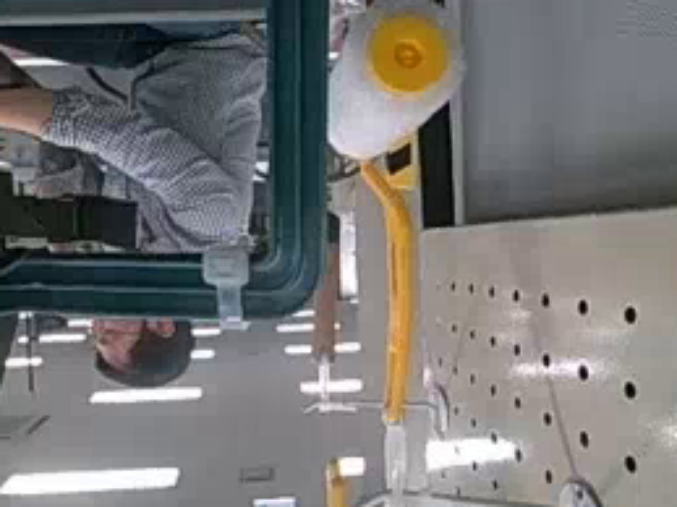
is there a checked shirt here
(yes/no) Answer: yes
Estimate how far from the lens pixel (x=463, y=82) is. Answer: Its depth is about 445 millimetres.
